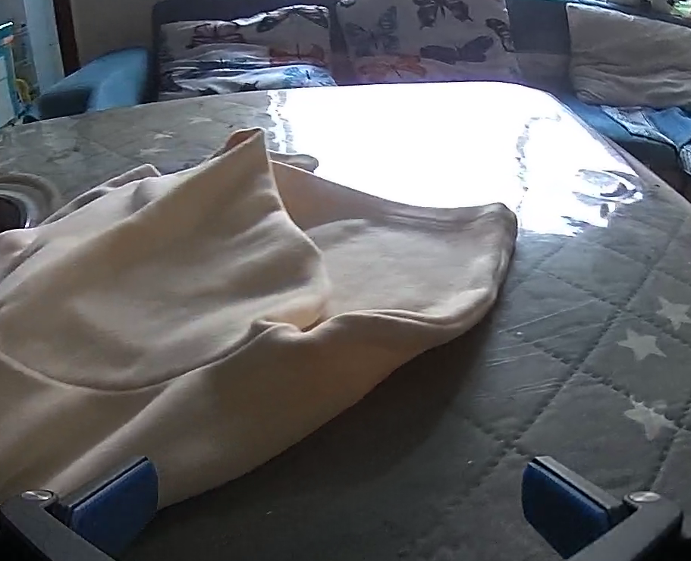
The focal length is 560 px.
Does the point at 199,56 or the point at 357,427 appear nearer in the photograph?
the point at 357,427

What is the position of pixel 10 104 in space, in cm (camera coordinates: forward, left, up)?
(304.5, 212.2, 116.9)

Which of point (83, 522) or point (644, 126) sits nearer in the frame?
point (83, 522)

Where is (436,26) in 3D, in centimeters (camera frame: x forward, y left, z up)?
(179.9, -31.2, 88.3)

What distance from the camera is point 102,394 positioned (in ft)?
0.580

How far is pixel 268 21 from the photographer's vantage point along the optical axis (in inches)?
70.34

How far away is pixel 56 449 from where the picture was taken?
15.8 centimetres

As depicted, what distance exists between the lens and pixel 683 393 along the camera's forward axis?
20.6 cm

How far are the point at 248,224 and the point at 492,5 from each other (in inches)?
73.84

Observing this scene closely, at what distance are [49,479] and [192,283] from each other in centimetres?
10.5

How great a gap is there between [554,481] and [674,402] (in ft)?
0.443

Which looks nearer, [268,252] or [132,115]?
[268,252]

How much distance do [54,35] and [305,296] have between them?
4487 mm

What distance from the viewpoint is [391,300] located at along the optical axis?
26.2cm

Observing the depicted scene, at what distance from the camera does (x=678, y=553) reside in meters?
0.071

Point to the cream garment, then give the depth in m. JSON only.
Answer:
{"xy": [158, 317], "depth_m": 0.212}

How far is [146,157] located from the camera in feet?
1.489

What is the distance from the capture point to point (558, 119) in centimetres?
52.1
